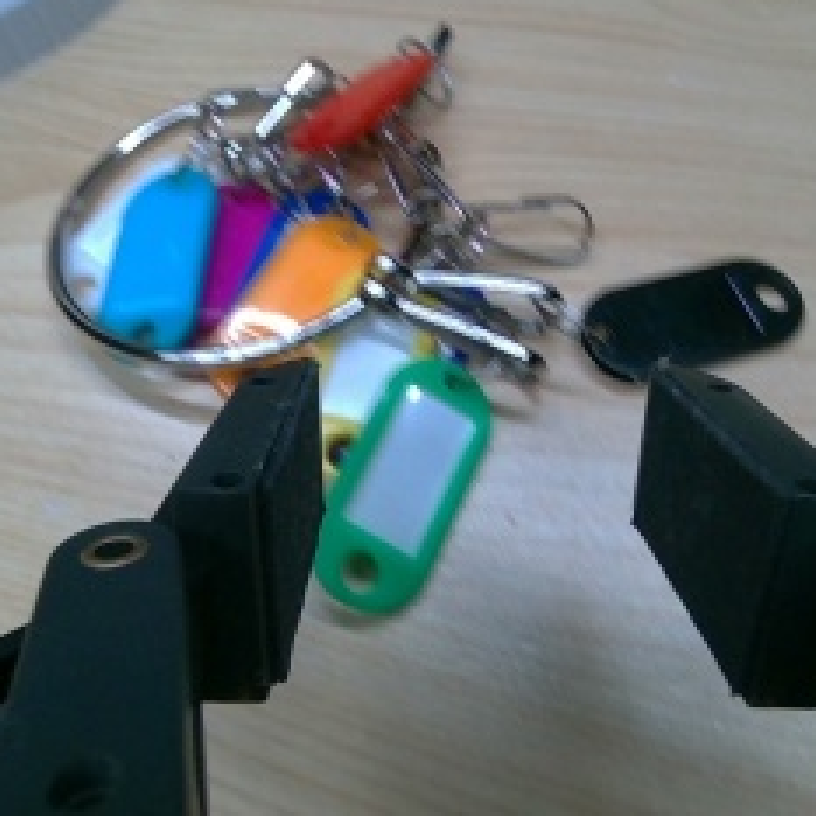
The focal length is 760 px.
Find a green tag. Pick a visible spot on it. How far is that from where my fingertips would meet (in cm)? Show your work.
Where the fingertips would meet: pixel (479, 439), depth ≈ 11.2 cm
Green tag: pixel (411, 457), depth ≈ 13.3 cm
Ahead = object depth - fingertip depth = 13.3 - 11.2 = 2.1 cm
Right of the fingertips ≈ -1.0 cm
Down from the fingertips ≈ 0.4 cm
Straight-line distance = √(ahead² + right² + down²) = √(2.1² + (-1.0)² + 0.4²) = 2.4 cm
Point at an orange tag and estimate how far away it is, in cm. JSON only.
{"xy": [309, 278], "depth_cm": 15.1}
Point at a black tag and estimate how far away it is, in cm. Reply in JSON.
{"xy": [695, 316], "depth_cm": 15.2}
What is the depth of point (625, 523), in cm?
13.5
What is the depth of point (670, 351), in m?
0.148
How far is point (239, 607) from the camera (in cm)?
7.4
